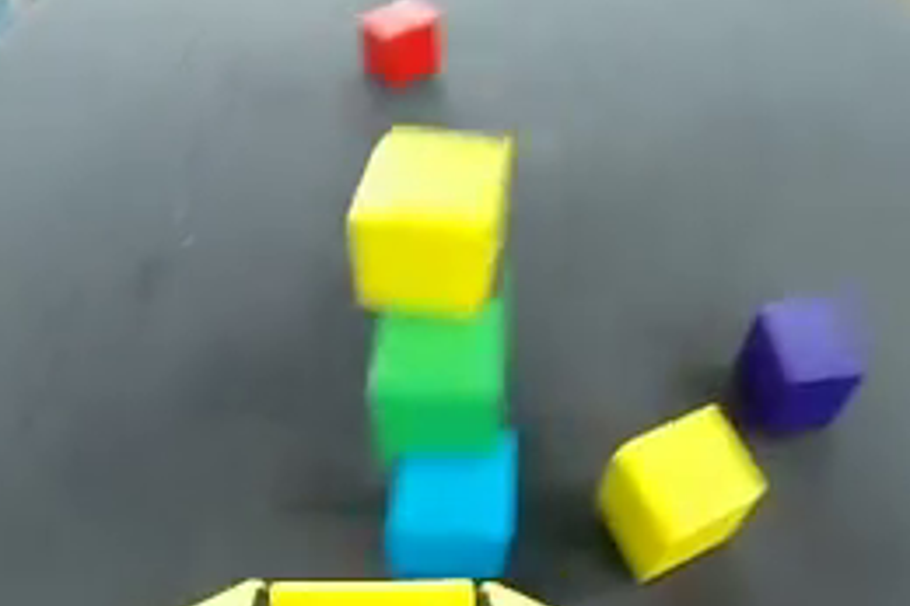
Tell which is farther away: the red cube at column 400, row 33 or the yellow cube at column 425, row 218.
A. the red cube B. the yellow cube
A. the red cube
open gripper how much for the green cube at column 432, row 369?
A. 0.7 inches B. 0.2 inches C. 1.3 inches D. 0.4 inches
C. 1.3 inches
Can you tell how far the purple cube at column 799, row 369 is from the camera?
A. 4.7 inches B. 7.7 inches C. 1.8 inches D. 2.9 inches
B. 7.7 inches
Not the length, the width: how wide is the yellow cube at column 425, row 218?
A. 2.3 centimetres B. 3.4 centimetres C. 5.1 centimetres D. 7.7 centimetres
B. 3.4 centimetres
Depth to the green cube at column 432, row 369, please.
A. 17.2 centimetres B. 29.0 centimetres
A. 17.2 centimetres
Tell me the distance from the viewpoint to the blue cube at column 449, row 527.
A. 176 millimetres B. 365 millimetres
A. 176 millimetres
